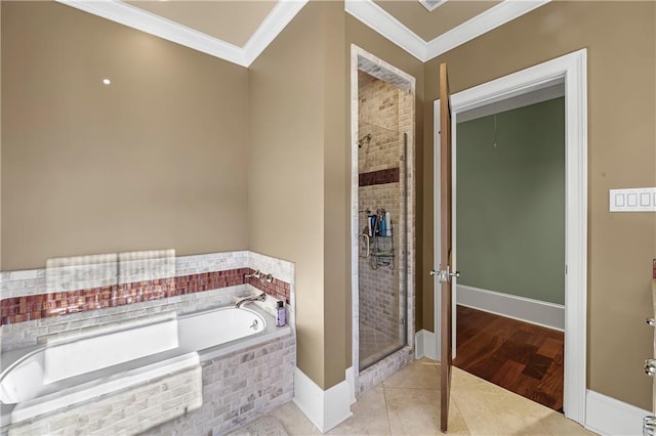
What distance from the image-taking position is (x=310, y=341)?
1.83 meters

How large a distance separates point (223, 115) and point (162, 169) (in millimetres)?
742

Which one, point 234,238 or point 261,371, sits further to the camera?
point 234,238

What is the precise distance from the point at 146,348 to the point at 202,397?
0.82m

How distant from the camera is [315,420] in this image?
173 cm

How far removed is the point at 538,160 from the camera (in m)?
3.19

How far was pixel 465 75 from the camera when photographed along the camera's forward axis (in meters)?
2.22

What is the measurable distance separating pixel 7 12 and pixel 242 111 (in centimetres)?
152

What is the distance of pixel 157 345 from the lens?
208cm

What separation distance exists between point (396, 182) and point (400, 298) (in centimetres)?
107

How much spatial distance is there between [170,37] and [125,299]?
7.00 feet

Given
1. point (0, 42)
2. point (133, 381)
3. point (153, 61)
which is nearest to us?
point (133, 381)

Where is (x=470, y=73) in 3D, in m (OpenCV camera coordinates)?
(1.16, -1.18, 2.19)

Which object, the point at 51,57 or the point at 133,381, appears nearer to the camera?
the point at 133,381

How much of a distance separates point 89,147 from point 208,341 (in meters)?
1.75

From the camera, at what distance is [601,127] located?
5.28 feet

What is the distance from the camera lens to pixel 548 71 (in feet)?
5.87

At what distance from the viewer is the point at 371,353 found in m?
2.31

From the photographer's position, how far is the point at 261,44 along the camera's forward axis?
7.64 feet

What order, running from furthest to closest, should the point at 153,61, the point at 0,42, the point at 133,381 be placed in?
1. the point at 153,61
2. the point at 0,42
3. the point at 133,381

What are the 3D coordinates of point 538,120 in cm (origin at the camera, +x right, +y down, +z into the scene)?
(249, -116, 320)

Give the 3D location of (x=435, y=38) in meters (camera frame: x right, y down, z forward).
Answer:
(0.92, -1.55, 2.32)
